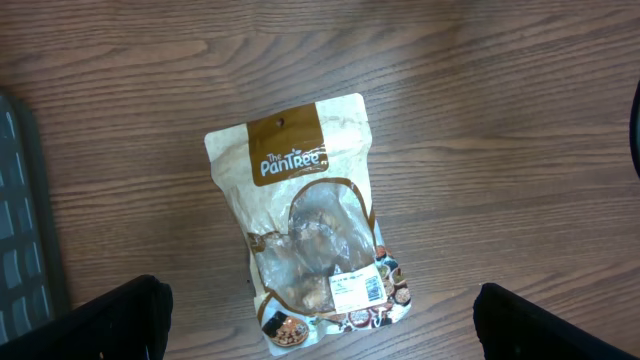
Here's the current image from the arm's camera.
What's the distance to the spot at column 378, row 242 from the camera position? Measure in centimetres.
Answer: approx. 31.6 cm
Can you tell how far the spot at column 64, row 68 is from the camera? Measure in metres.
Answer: approx. 0.296 m
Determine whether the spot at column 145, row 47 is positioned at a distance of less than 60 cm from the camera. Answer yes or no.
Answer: yes
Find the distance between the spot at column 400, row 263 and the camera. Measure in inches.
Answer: approx. 13.6 in
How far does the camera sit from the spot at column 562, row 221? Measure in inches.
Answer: approx. 14.3 in
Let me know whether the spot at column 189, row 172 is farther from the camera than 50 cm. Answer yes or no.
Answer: no
